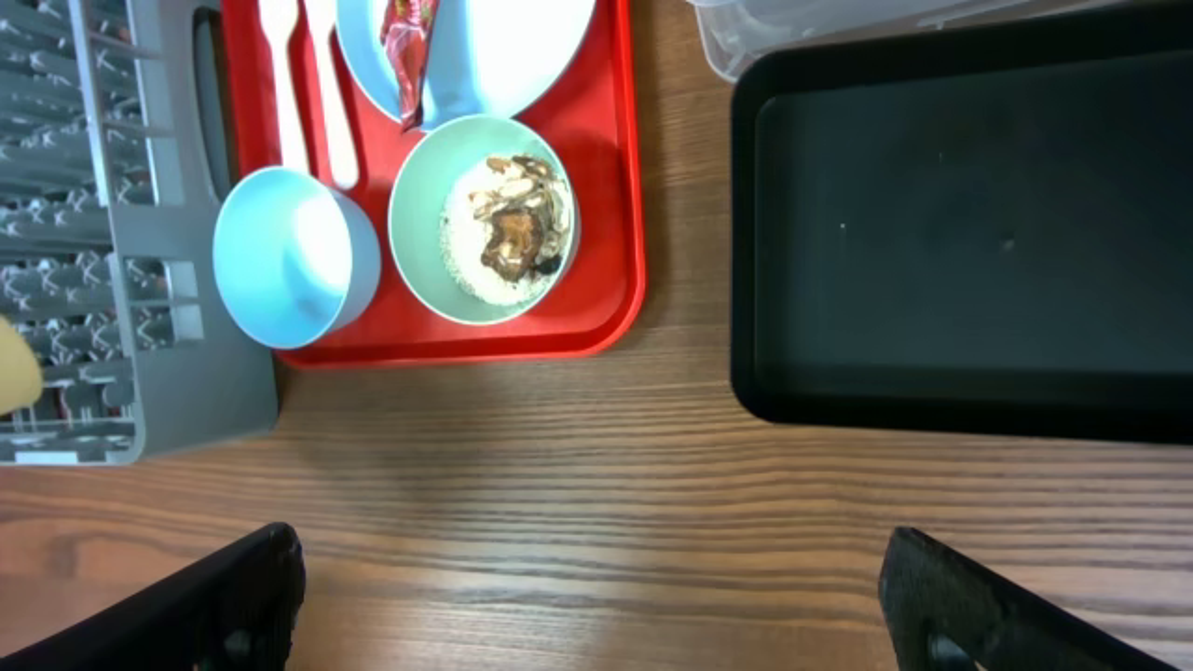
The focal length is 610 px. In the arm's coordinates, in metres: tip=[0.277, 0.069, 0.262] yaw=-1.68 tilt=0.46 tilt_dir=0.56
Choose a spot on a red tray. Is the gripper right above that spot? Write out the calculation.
Red tray: pixel (582, 114)
Where the gripper would land: (725, 369)
Gap right in the image ≈ -0.091 m
Gap up in the image ≈ 0.148 m
Image right, in the arm's axes = (cos(yaw), sin(yaw)) = (cos(-1.68), sin(-1.68)) = (-0.109, -0.994)
Image up, in the arm's axes = (-sin(yaw), cos(yaw)) = (0.994, -0.109)
Move = gap right * image right + gap up * image up = -0.091 * (-0.109, -0.994) + 0.148 * (0.994, -0.109) = (0.157, 0.074) m
Target = tip + move = (0.277, 0.069) + (0.157, 0.074) = (0.434, 0.143) m
Distance to move = sqrt(0.157^2 + 0.074^2) = 0.174 m
Lined up (within 0.02 m)? 0.174 >= 0.02, so no
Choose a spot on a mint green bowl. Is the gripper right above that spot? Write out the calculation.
Mint green bowl: pixel (470, 138)
Where the gripper would land: (725, 369)
Gap right in the image ≈ -0.153 m
Gap up in the image ≈ 0.132 m
Image right, in the arm's axes = (cos(yaw), sin(yaw)) = (cos(-1.68), sin(-1.68)) = (-0.109, -0.994)
Image up, in the arm's axes = (-sin(yaw), cos(yaw)) = (0.994, -0.109)
Move = gap right * image right + gap up * image up = -0.153 * (-0.109, -0.994) + 0.132 * (0.994, -0.109) = (0.148, 0.138) m
Target = tip + move = (0.277, 0.069) + (0.148, 0.138) = (0.425, 0.207) m
Distance to move = sqrt(0.148^2 + 0.138^2) = 0.202 m
Lined up (within 0.02 m)? 0.202 >= 0.02, so no
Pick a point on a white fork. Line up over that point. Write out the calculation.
White fork: pixel (349, 178)
Where the gripper would land: (725, 369)
Gap right in the image ≈ -0.262 m
Gap up in the image ≈ 0.119 m
Image right, in the arm's axes = (cos(yaw), sin(yaw)) = (cos(-1.68), sin(-1.68)) = (-0.109, -0.994)
Image up, in the arm's axes = (-sin(yaw), cos(yaw)) = (0.994, -0.109)
Move = gap right * image right + gap up * image up = -0.262 * (-0.109, -0.994) + 0.119 * (0.994, -0.109) = (0.147, 0.247) m
Target = tip + move = (0.277, 0.069) + (0.147, 0.247) = (0.424, 0.316) m
Distance to move = sqrt(0.147^2 + 0.247^2) = 0.287 m
Lined up to begin with (within 0.02 m)? 0.287 >= 0.02, so no
